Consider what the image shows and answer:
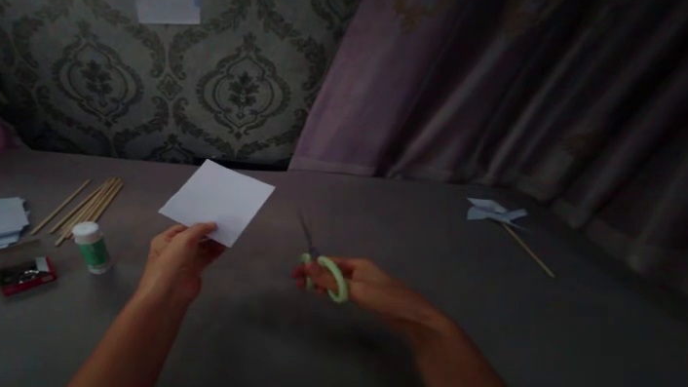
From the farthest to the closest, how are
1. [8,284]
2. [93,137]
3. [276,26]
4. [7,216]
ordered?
[93,137] > [276,26] > [7,216] > [8,284]

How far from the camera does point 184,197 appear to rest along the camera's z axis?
1.059ft

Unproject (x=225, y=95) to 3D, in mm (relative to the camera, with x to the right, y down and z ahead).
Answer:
(-271, -307, 677)

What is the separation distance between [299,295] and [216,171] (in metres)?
0.24

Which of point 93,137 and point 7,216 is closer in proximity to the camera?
point 7,216

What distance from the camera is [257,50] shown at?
2.038 feet

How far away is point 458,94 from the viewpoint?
691 mm

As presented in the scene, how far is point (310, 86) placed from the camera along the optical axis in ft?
2.33

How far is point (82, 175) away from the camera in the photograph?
1.660ft

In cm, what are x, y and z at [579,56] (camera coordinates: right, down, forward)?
(38.6, -31.8, 69.9)

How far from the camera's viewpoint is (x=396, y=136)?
74.9cm

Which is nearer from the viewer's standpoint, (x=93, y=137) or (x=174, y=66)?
(x=174, y=66)

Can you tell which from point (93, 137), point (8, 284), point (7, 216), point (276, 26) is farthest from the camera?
point (93, 137)

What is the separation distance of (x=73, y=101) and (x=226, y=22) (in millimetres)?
464

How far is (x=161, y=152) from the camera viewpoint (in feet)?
2.53

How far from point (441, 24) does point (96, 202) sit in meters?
0.69

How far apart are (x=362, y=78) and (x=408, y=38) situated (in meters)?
0.10

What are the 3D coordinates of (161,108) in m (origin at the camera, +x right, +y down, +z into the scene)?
(-0.441, -0.283, 0.671)

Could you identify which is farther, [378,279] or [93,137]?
[93,137]

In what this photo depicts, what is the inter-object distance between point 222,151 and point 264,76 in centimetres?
27.9

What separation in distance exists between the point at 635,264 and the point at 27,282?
0.91 metres

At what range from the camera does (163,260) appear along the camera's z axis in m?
0.25

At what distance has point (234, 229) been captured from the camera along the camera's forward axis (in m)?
0.33
